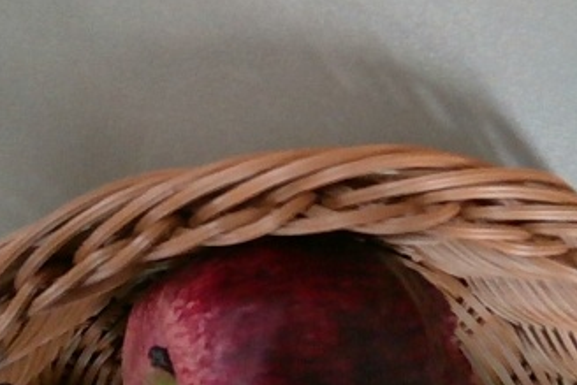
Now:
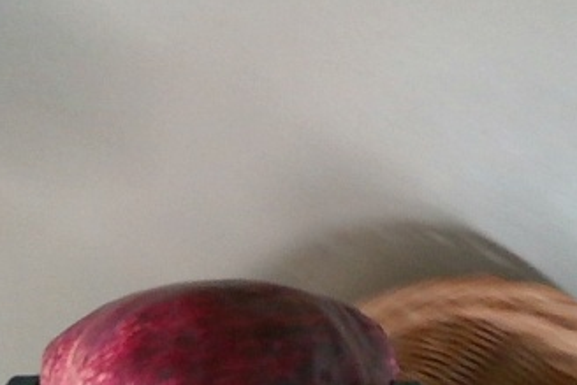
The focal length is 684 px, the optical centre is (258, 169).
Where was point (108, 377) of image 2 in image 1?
moved
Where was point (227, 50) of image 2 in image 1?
out of view
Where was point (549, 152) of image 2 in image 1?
out of view
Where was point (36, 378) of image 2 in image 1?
on the gripper
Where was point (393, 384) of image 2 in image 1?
on the gripper
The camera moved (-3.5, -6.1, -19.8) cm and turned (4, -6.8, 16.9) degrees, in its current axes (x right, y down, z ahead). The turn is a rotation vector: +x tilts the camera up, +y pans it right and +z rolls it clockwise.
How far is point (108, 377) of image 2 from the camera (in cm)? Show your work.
Match in image 1: it moved, so can't triangulate
Depth ≈ 13.2 cm
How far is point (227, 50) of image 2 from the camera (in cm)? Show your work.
Match in image 1: out of view, so can't triangulate
Depth ≈ 36.3 cm
